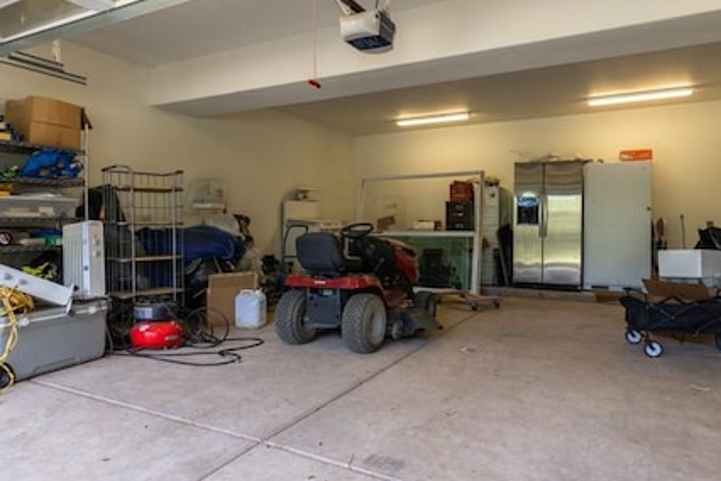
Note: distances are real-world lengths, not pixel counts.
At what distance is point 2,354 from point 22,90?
2.55 m

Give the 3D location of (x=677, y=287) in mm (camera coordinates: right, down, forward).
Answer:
(2561, 373, 3992)

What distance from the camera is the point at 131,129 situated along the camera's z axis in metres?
5.39

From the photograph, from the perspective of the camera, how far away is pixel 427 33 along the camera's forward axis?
3947 millimetres

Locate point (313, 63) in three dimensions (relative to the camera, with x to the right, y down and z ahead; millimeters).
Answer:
(-418, -1593, 4425)

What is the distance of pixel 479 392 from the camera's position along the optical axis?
3080mm

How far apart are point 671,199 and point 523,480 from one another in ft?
22.0

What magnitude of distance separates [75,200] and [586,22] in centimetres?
438

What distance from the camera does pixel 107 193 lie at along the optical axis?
4.64 m

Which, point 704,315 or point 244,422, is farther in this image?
point 704,315

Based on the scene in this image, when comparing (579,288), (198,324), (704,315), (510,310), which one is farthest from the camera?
(579,288)

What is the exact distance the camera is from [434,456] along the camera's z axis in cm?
226

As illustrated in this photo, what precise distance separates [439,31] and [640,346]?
121 inches

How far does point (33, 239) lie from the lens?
4.24 metres

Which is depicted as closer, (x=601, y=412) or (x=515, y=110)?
(x=601, y=412)

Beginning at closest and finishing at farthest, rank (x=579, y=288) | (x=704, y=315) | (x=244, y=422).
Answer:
(x=244, y=422), (x=704, y=315), (x=579, y=288)

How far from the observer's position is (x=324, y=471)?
2120 millimetres

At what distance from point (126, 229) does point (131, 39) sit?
70.7 inches

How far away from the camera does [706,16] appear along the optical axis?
3069mm

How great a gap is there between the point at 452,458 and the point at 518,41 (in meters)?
2.88

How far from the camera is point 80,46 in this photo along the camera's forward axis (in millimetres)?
4817

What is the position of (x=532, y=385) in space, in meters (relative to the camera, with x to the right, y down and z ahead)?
(1.11, 0.93, 3.20)

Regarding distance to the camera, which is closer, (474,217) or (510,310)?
(510,310)
